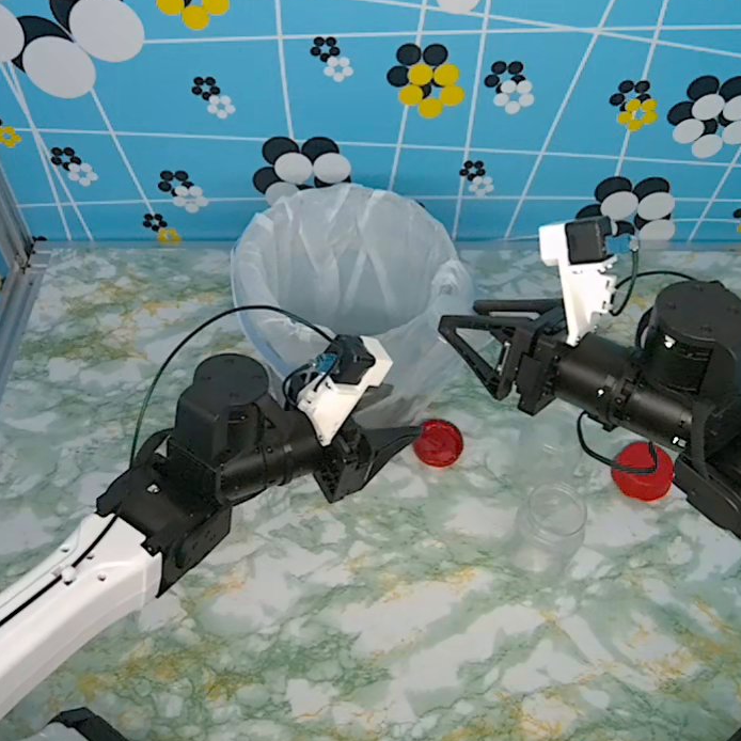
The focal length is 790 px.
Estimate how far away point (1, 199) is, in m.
1.17
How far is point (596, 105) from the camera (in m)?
1.07
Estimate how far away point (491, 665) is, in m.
0.84
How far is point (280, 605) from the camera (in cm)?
88.2
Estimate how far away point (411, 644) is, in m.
0.85
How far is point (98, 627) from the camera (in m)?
0.53
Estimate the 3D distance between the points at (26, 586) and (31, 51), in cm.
74.5
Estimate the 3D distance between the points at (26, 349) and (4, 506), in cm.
23.9
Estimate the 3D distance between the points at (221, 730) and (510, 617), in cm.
33.0
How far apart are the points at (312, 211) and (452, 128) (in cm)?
31.5
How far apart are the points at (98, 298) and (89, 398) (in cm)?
18.0
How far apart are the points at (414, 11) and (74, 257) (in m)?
0.63
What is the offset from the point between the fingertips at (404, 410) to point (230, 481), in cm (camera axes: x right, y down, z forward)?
-14.6, 4.2, -11.0
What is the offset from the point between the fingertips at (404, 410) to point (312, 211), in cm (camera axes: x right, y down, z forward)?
-9.3, -20.9, 18.0
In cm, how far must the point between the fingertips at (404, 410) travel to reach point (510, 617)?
31.1
